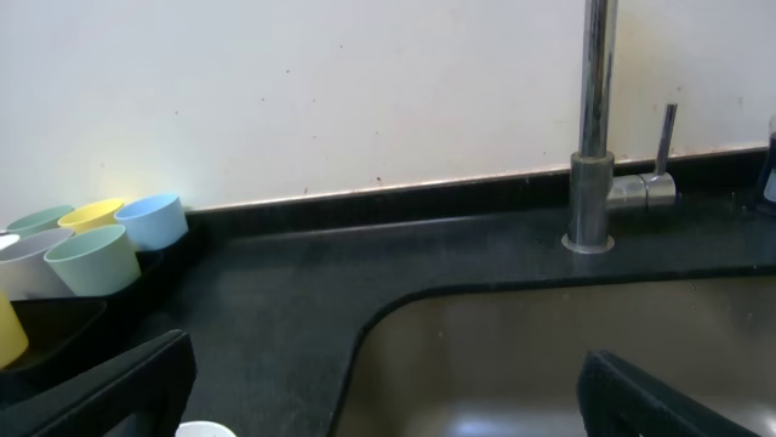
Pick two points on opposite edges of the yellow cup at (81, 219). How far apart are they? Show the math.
Physical span ≈ 7.1 cm
Edge pixels: (59, 225), (116, 210)
Span in pixels = √((116 - 59)² + (225 - 210)²) = 59 px
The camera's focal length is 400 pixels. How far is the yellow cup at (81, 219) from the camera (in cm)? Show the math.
Depth = focal length · physical span / span in pixels = 400 · 7.1 / 59 = 48.1 cm
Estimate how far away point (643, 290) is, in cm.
35.5
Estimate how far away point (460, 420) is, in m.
0.41
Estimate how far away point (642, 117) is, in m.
0.45
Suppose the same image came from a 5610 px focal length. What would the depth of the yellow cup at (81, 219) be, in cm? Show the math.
Depth = focal length · physical span / span in pixels = 5610 · 7.1 / 59 = 675.1 cm
